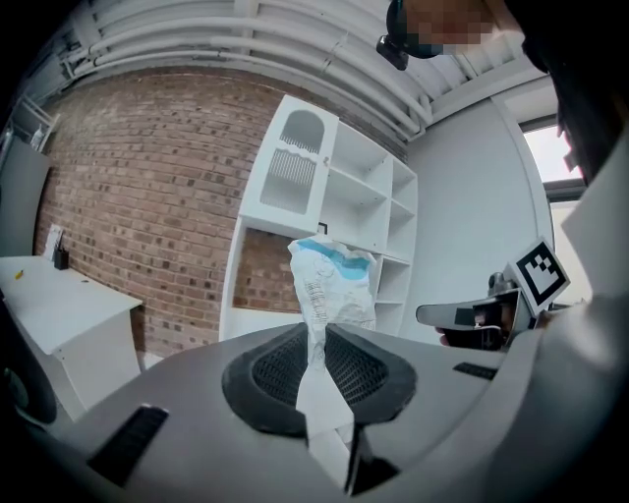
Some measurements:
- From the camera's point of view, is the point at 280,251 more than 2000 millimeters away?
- no
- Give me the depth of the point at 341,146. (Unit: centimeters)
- about 79.7 centimeters
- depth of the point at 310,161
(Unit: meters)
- about 0.563 meters
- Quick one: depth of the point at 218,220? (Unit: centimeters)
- about 69.5 centimeters
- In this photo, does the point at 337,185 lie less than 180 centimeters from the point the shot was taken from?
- yes
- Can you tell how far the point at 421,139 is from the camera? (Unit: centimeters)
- about 116.2 centimeters
